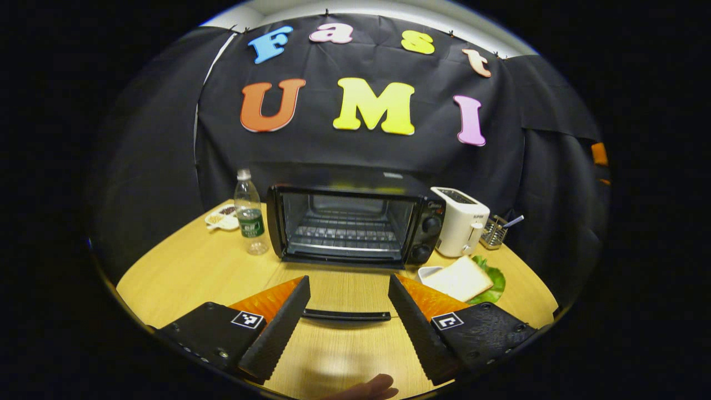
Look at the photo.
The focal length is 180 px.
In terms of distance from the camera, does the electric oven at (350, 225) exceed the white toaster at (460, 228)? Return a boolean.
=> True
Please give distance of the electric oven at (350, 225) from the small plate at (221, 219). (Unit: millimetres)
=> Roughly 410 millimeters.
Estimate how far from the lens the spot at pixel (334, 298) is. (Unit: millimetres)
=> Roughly 277 millimeters.
